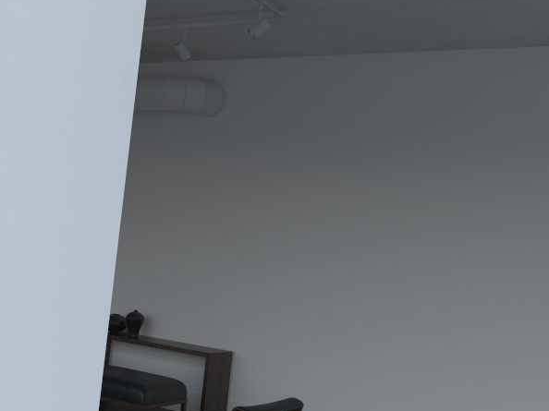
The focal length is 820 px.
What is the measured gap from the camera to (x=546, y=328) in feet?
19.7

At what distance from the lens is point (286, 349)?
6.91 m

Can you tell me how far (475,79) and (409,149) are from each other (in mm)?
720

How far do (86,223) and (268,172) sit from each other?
6.26m

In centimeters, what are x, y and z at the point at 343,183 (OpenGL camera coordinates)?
(56, 18, -685)

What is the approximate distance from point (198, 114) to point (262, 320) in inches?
79.1

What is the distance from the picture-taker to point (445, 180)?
21.2ft

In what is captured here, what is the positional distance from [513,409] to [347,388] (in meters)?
1.26

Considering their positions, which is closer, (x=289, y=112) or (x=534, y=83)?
(x=534, y=83)

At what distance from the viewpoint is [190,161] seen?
7566mm

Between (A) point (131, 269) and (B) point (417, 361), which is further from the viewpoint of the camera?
(A) point (131, 269)

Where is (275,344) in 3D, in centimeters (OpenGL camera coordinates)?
(1, -117, -696)

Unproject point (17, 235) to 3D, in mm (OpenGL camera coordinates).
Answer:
(-269, -32, -838)

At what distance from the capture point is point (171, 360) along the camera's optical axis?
7.42m

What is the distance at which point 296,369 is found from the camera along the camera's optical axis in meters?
6.85

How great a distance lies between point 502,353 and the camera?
6.13 meters

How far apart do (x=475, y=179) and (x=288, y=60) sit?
1955 mm

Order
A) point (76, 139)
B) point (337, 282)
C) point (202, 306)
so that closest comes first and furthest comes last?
1. point (76, 139)
2. point (337, 282)
3. point (202, 306)

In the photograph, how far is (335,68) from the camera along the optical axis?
7.00 meters

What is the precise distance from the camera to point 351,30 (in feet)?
20.5

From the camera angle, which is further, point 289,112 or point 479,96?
point 289,112

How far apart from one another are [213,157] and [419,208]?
6.46ft

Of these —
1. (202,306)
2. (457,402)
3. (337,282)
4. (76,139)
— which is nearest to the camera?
(76,139)
